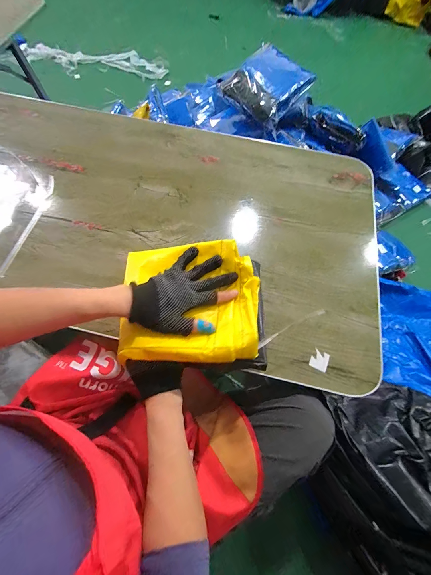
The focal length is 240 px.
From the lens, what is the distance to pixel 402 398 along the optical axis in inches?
25.32

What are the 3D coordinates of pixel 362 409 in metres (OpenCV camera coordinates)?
(0.391, 0.323, 0.635)

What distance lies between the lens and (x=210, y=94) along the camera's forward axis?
3.023ft

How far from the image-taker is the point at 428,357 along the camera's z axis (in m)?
0.798

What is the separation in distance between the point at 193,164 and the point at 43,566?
685 millimetres

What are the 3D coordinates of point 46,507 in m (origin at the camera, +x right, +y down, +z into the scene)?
(-0.132, 0.171, 0.186)

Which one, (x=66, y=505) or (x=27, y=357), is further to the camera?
(x=27, y=357)

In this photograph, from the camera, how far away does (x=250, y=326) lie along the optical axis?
1.130 ft

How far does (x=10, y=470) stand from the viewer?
0.192 m

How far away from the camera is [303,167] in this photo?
617 millimetres

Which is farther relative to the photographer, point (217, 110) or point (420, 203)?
point (420, 203)

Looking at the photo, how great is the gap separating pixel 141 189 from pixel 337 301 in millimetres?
509

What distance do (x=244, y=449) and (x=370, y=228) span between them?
0.522 meters

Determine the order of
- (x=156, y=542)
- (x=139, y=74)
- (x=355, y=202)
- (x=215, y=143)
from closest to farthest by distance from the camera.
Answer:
1. (x=156, y=542)
2. (x=355, y=202)
3. (x=215, y=143)
4. (x=139, y=74)

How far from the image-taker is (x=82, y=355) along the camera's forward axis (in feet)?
1.500

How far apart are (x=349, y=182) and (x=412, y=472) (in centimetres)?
69.9

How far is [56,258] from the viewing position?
495mm

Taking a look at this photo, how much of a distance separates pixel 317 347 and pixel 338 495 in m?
0.409

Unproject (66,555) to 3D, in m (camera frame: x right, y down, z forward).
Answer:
(-0.104, 0.186, 0.166)

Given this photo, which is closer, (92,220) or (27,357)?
(92,220)

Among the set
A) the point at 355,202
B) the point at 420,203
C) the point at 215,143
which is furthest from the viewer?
the point at 420,203

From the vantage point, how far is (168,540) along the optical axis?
0.887ft

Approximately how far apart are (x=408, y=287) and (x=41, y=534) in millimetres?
1126
